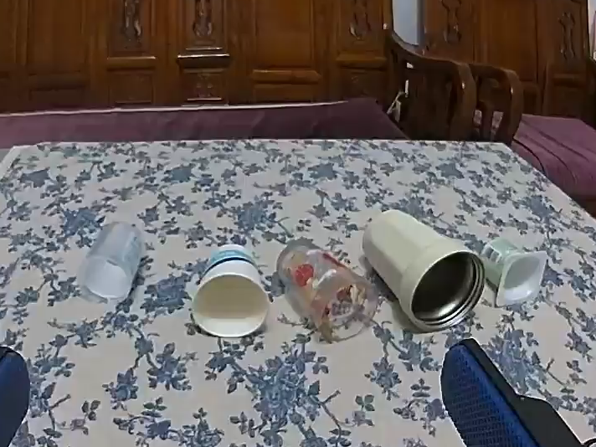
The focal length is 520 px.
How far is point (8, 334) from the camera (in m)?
0.47
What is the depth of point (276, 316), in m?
0.51
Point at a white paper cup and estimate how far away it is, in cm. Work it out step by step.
Position in the image: (230, 300)
Edges: (201, 280), (268, 307)
Size in pixels = sqrt((268 - 201)^2 + (307 - 280)^2) = 72 px
Real size ≈ 6.7 cm
Depth = focal length * real size / size in pixels = 520 * 6.7 / 72 = 48.4 cm
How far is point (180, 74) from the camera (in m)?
1.54
